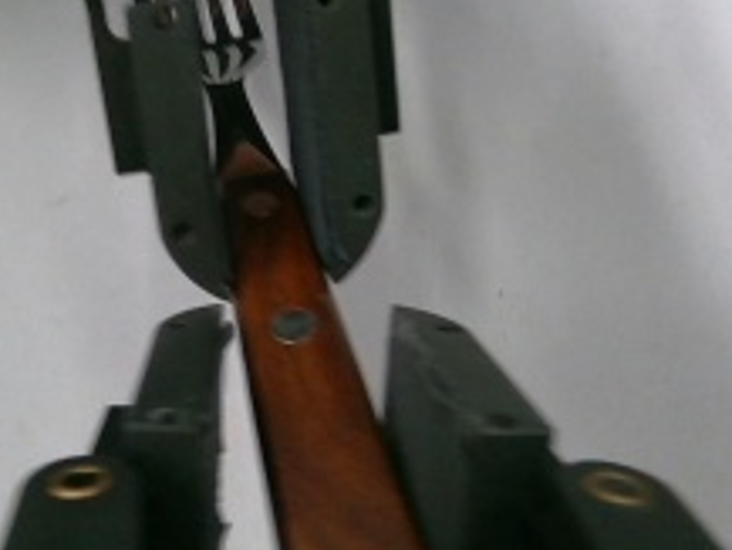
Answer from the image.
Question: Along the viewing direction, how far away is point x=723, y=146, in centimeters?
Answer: Approximately 19.2cm

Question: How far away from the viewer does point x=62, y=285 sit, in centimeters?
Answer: Approximately 16.2cm

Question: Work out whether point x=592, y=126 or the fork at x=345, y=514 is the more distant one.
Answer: Point x=592, y=126

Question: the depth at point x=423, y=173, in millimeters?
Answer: Approximately 183mm

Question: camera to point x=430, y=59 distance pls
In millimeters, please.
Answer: Approximately 198mm

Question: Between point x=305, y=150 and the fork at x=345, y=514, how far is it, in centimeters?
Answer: Approximately 5.0cm

